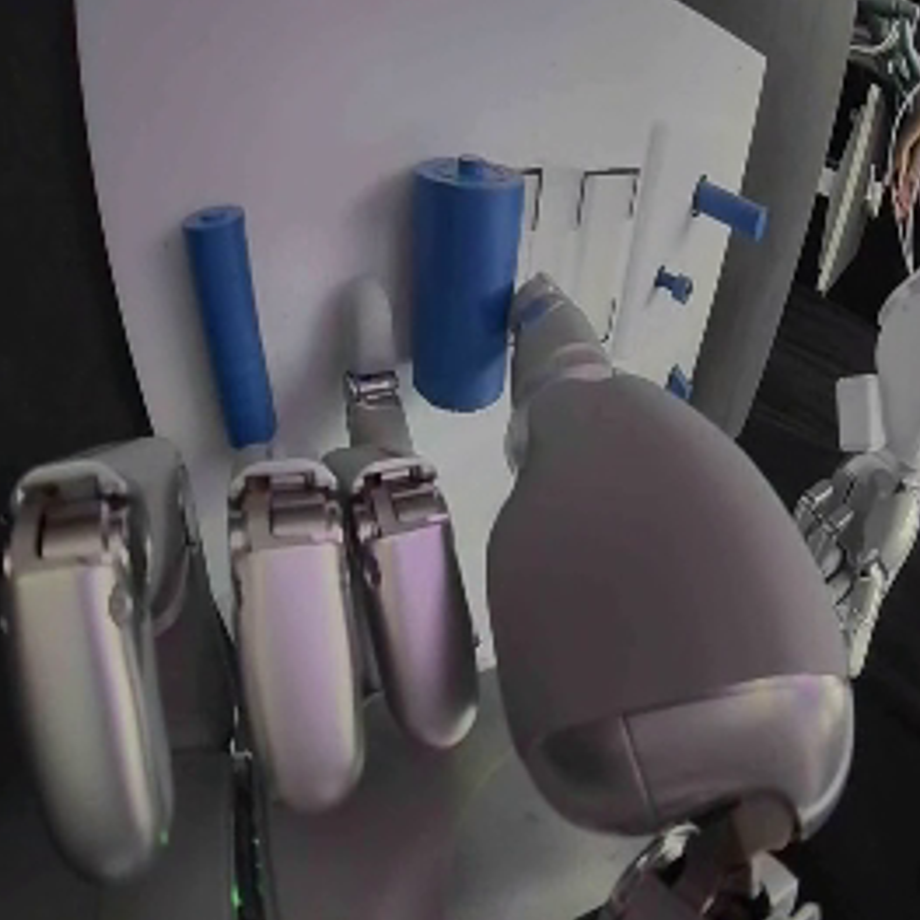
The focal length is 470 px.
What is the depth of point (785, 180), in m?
0.438
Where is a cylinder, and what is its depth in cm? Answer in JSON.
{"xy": [466, 215], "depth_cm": 11.9}
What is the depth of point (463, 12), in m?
0.126
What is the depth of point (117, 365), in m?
0.097
